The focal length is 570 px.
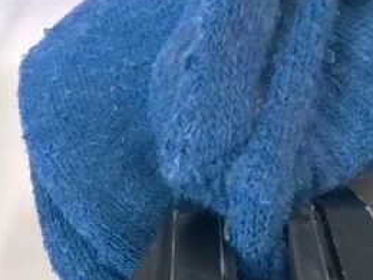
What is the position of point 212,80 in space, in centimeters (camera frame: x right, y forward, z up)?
(0.4, 7.7, 0.8)

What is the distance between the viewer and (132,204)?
3.53 inches

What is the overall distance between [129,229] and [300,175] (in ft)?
0.09

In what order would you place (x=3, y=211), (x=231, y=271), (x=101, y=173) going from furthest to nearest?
(x=3, y=211)
(x=101, y=173)
(x=231, y=271)

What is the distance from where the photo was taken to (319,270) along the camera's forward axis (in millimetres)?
67

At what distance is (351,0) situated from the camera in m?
0.09

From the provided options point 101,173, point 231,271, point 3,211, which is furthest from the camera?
point 3,211

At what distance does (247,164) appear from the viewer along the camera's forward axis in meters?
0.08

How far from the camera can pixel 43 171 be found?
0.322ft

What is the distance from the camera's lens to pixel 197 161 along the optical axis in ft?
0.25

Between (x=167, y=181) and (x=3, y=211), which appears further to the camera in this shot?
(x=3, y=211)

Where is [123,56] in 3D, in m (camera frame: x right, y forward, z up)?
(-0.011, 0.102, 0.015)

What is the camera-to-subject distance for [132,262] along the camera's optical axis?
0.09 meters

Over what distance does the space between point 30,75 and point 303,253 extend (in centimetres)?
6.9

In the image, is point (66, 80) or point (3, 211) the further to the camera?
point (3, 211)

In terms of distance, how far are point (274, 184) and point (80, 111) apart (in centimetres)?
4.1

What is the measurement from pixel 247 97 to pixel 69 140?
0.115ft

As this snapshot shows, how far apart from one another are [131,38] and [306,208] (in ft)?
0.15

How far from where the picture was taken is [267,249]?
0.07 m

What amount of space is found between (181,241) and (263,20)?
0.03 m

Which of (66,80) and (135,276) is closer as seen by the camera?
(135,276)

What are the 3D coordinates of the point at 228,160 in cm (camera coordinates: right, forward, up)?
(0.6, 7.7, -0.3)

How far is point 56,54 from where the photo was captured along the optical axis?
11.2 centimetres
